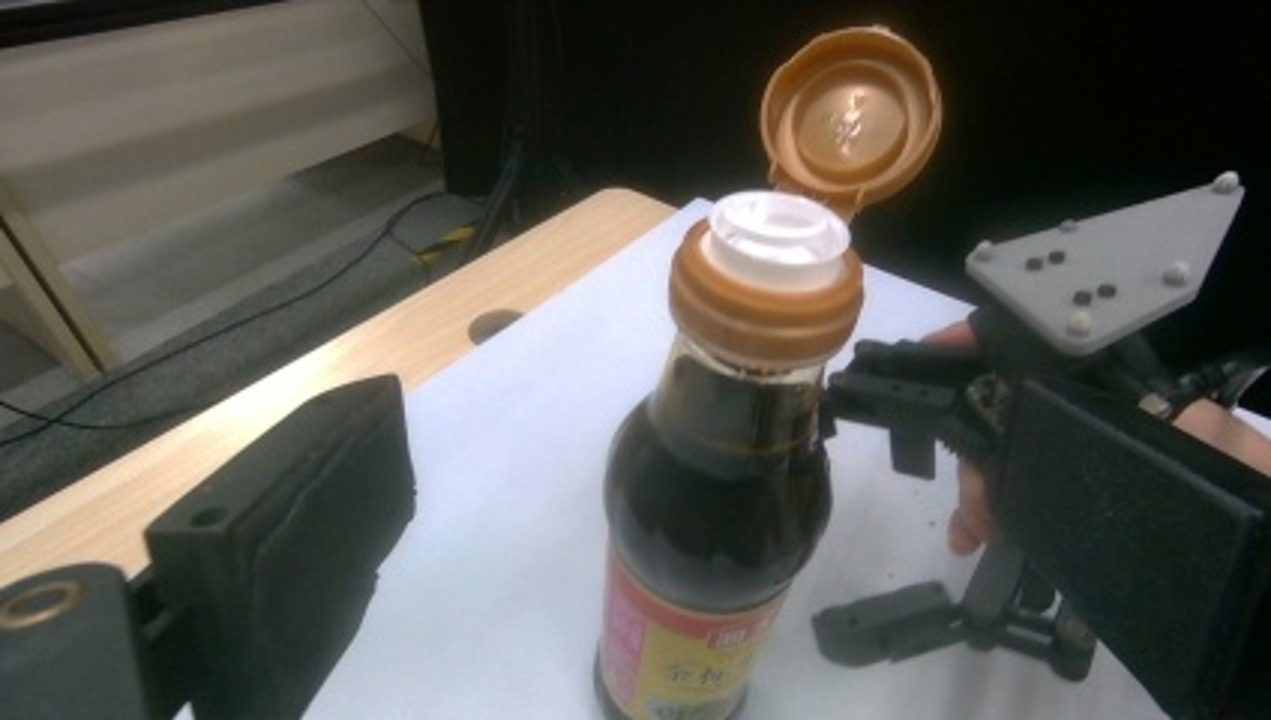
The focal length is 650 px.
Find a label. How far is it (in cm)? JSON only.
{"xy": [675, 652], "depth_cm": 20.0}
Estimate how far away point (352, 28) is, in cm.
147.3
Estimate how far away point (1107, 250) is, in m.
0.194
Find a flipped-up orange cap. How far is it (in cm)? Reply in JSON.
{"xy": [849, 121], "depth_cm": 15.0}
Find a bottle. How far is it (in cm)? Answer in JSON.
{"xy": [717, 475], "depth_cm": 15.9}
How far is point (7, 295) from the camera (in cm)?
120.3
